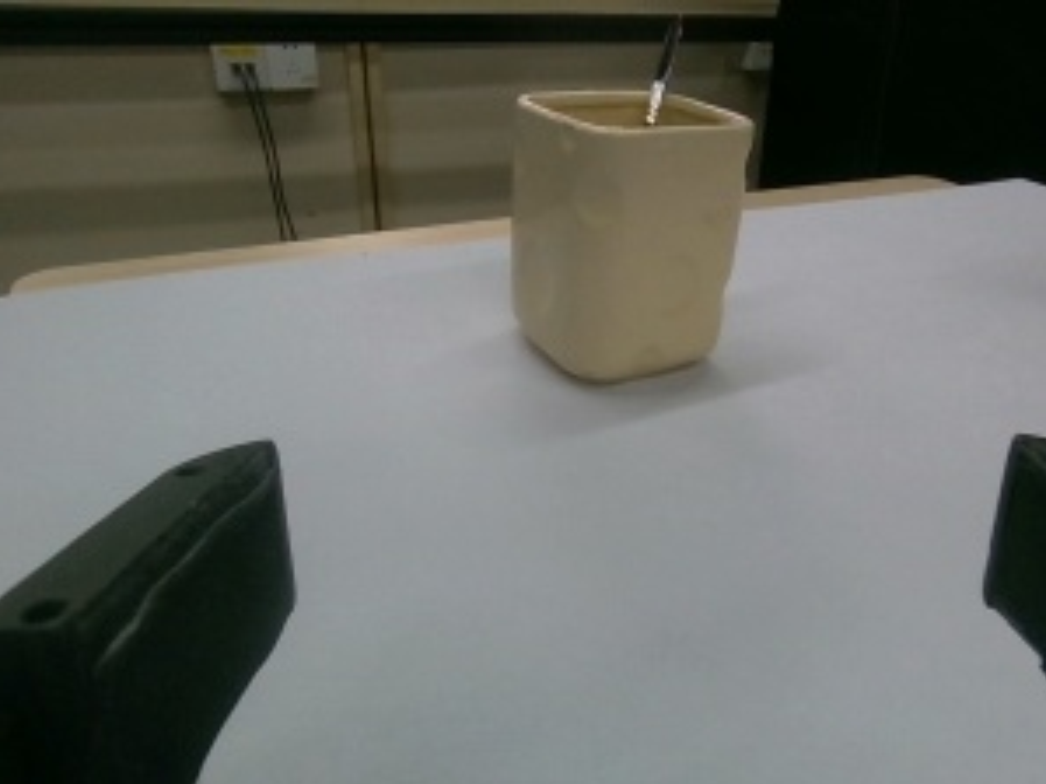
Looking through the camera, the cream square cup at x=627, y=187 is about 283 millimetres away.
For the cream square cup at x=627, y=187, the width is 96 millimetres.
